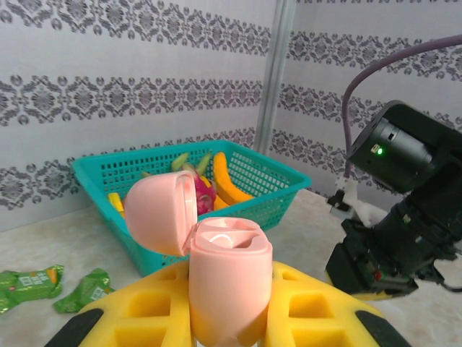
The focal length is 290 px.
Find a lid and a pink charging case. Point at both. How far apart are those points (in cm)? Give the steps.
Lid: pixel (161, 207), depth: about 7.1 cm
Pink charging case: pixel (229, 251), depth: about 6.2 cm
Gap in the image plane: about 1.9 cm
Depth gap = 7.1 - 6.2 = 0.9 cm
Distance = sqrt(gap in the image plane^2 + depth gap^2) = sqrt(1.9^2 + 0.9^2) = 2.1 cm
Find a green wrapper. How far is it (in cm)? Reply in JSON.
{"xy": [94, 287], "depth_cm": 34.5}
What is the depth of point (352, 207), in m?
0.338
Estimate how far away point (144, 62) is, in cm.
52.4
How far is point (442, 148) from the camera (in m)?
0.233
